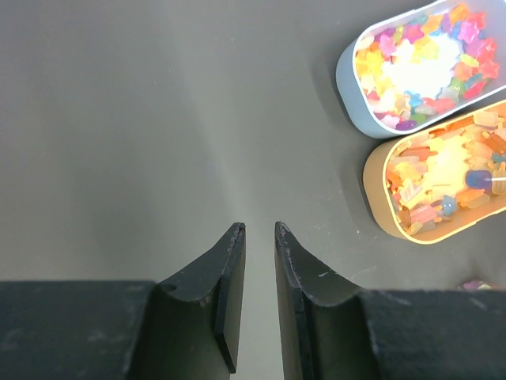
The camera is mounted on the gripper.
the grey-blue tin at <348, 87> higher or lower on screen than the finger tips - Higher
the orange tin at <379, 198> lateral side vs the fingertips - Right
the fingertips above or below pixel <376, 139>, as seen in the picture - Below
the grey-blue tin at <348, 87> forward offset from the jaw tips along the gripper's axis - 175 mm
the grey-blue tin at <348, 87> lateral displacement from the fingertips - Right: 82 mm
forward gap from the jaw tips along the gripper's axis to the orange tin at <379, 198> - 99 mm
